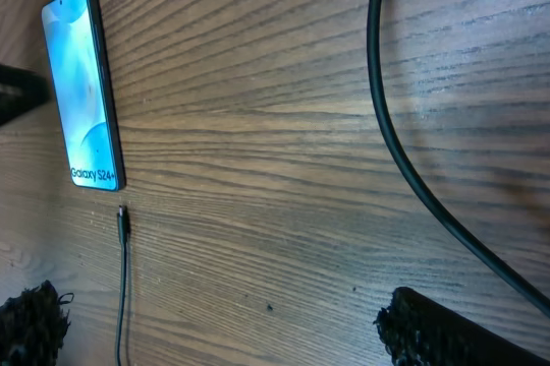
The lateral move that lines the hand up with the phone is 12.7 cm to the left.
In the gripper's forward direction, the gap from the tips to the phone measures 21.3 cm.
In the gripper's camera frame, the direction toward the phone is up.
